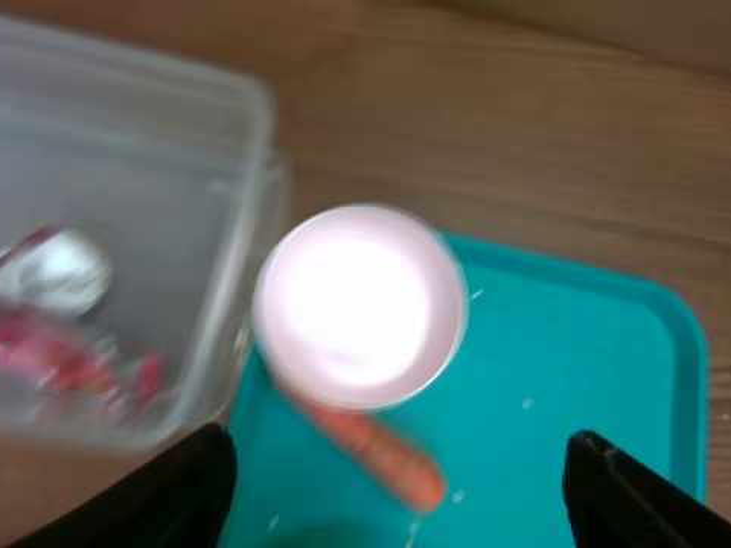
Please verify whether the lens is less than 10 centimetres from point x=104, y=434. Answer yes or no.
no
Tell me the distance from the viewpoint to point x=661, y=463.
31.7 centimetres
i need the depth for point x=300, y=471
30.4 centimetres
